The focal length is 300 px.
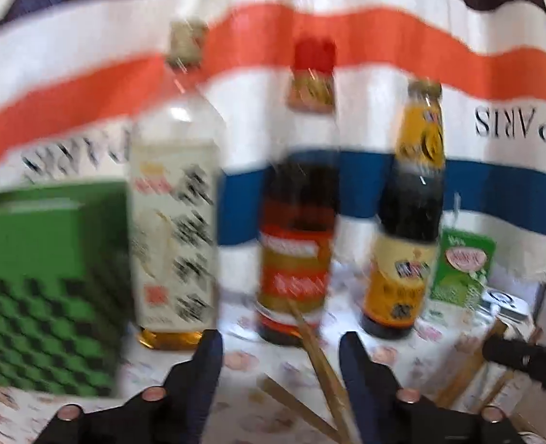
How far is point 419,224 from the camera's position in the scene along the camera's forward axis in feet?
0.762

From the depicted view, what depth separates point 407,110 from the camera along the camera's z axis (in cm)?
23.3

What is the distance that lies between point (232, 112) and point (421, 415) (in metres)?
0.220

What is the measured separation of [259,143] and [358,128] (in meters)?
0.089

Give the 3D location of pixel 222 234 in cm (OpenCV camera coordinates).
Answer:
(-4.2, 1.0, 24.4)

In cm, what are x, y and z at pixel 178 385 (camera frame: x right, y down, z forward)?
(-2.8, 4.7, 7.4)

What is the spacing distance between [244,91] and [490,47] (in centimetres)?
31.0

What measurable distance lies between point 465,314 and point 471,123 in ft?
0.728

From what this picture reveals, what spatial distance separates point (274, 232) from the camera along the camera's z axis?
227 mm

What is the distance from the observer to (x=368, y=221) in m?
0.264

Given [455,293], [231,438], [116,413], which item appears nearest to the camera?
[116,413]

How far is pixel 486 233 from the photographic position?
297 mm

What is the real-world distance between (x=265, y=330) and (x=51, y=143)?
27.6 centimetres

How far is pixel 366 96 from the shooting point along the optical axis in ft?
0.777

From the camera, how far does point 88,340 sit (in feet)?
0.467

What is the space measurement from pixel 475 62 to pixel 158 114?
34.2 centimetres

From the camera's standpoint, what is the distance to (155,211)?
7.45 inches

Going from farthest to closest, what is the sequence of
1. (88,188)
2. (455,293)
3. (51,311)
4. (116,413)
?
(455,293), (88,188), (51,311), (116,413)

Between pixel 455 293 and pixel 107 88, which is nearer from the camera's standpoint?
pixel 107 88

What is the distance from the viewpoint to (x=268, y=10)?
20.2 centimetres

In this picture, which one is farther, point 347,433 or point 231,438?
point 231,438

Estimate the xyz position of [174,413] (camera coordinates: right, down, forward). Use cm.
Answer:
(-2.6, 4.9, 6.3)

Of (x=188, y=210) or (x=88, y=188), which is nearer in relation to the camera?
(x=188, y=210)
